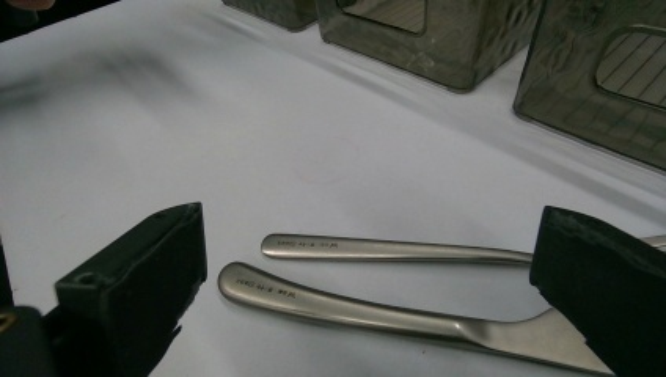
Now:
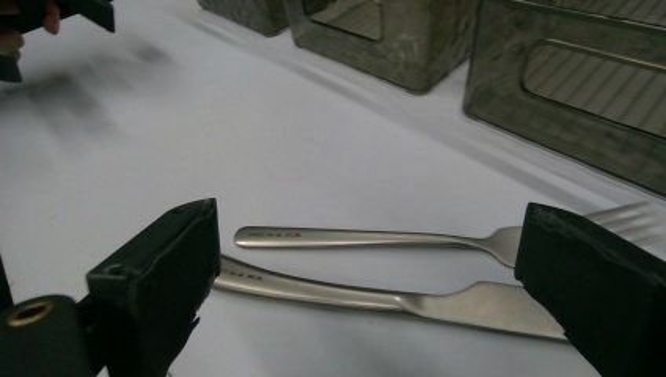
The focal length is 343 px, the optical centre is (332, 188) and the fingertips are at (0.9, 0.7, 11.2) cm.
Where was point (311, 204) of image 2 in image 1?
[347, 211]
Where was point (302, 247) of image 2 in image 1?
[339, 259]
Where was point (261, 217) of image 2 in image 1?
[290, 223]
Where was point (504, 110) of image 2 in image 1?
[564, 110]
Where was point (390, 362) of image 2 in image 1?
out of view
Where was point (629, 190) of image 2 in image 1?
out of view
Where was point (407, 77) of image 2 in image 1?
[449, 74]
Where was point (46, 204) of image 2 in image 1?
[53, 203]
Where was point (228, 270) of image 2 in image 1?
[255, 284]
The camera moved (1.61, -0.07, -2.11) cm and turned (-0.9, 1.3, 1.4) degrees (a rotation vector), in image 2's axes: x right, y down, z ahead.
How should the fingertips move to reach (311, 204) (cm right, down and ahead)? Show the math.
In image 1: (347, 211)
Lens distortion: small
Without the rotation = (347, 211) rotated by (0.9, -1.3, -1.4) degrees = (340, 205)
Parallax in x = 340 - 311 = 29 px
Pixels from centre = 340 - 332 = 8 px
Depth = (focal length * move right - pixels from centre * move ahead) / parallax = (343 * 1.61 - 8 * (-2.11)) / 29 = (552.23 - (-16.88)) / 29 = 569.11 / 29 = 19.6 cm
Right of the camera = (x - centre x) * depth / focal length = (311 - 332) * 19.6 / 343 = -1.2 cm
Down from the camera = (y - centre y) * depth / focal length = (204 - 188) * 19.6 / 343 = 0.9 cm
From the fingertips = (right, down, depth) - fingertips = (-1.2, 0.9, 19.6) - (0.9, 0.7, 11.2) = (-2.1, 0.2, 8.4) cm
Is that point where the fingertips would close? no
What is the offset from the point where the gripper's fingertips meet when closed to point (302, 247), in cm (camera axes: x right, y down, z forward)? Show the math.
In image 1: (339, 259)
Lens distortion: small
Without the rotation = (339, 259) rotated by (0.9, -1.3, -1.4) degrees = (333, 253)
Parallax in x = 333 - 302 = 31 px
Pixels from centre = 333 - 332 = 1 px
Depth = (focal length * move right - pixels from centre * move ahead) / parallax = (343 * 1.61 - 1 * (-2.11)) / 31 = (552.23 - (-2.11)) / 31 = 554.34 / 31 = 17.9 cm
Right of the camera = (x - centre x) * depth / focal length = (302 - 332) * 17.9 / 343 = -1.6 cm
Down from the camera = (y - centre y) * depth / focal length = (247 - 188) * 17.9 / 343 = 3.1 cm
From the fingertips = (right, down, depth) - fingertips = (-1.6, 3.1, 17.9) - (0.9, 0.7, 11.2) = (-2.5, 2.4, 6.7) cm
Is that point where the fingertips would close? no
